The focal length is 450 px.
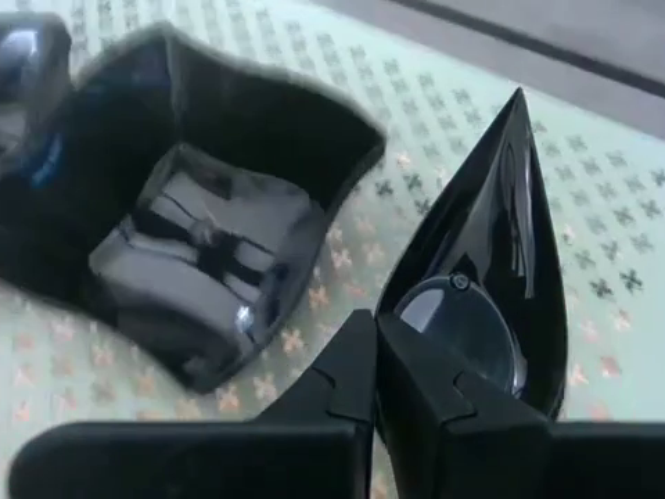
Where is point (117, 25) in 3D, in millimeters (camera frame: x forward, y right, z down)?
(204, -98, -101)

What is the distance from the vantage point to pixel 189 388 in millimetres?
133

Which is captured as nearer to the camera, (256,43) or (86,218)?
(86,218)

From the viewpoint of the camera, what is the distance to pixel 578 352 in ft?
0.455

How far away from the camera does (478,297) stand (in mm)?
118

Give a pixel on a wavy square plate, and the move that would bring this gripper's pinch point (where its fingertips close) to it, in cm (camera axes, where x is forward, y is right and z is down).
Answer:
(187,228), offset (3.5, -5.7, -2.6)

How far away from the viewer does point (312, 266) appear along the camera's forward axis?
14.5 centimetres

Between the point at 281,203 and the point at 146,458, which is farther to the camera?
the point at 281,203

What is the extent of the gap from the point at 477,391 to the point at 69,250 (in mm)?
125

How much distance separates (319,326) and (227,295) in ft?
0.098

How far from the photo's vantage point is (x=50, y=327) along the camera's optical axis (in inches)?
5.60

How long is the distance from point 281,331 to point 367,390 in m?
0.073

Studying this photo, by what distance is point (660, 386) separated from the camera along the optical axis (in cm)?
13.4

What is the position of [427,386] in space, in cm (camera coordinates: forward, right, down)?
(6.9, 1.5, 2.1)

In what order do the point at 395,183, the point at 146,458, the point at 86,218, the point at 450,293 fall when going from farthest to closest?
the point at 395,183 > the point at 86,218 > the point at 450,293 > the point at 146,458

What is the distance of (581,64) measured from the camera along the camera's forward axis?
1.486m

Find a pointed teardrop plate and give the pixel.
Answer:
(496,264)

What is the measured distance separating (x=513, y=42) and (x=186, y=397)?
1714 mm

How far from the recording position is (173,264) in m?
0.138
